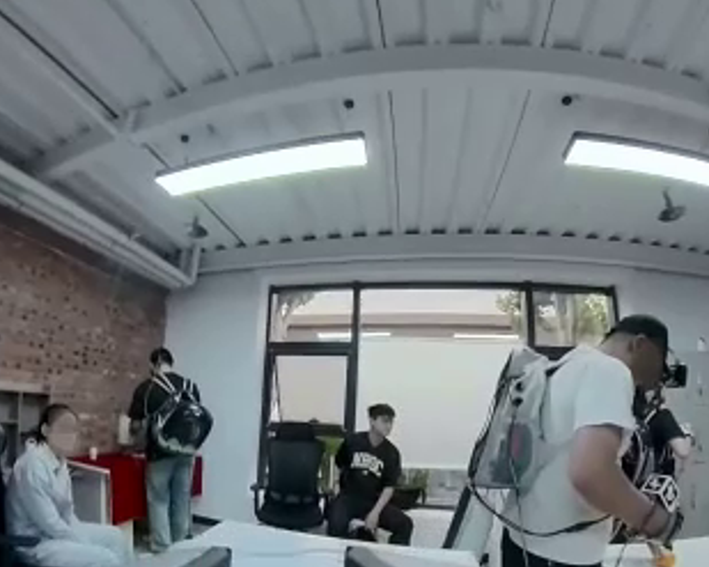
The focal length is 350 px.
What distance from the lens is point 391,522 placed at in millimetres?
2078

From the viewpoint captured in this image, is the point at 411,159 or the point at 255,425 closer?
the point at 411,159

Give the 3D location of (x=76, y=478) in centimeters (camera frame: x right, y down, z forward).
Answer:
(-200.7, 131.1, 173.9)

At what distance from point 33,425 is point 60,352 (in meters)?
0.641

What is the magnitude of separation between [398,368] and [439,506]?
4.727 ft

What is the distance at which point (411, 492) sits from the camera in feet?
9.037

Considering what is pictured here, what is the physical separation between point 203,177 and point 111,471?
2.117 metres

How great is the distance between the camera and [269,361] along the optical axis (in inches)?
136.71

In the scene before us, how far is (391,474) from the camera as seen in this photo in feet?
7.794

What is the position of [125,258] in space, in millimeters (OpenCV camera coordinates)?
(-1984, -320, 2725)

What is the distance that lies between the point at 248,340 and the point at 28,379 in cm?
206.3

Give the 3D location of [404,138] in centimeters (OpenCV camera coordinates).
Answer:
(32.7, -91.7, 226.2)

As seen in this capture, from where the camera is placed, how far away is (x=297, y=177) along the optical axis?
2.622 metres

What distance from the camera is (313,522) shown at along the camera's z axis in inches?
86.02

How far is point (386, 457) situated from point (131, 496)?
2044 mm

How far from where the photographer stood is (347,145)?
178.0 centimetres

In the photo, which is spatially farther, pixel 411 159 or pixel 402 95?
pixel 411 159

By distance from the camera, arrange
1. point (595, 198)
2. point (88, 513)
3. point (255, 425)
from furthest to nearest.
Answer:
point (255, 425) → point (595, 198) → point (88, 513)

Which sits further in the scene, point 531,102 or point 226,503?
point 226,503

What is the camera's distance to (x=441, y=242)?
3.340 metres

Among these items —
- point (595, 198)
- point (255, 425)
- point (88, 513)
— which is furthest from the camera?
point (255, 425)

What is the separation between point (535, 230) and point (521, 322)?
888mm

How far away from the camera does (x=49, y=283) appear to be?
2121 millimetres
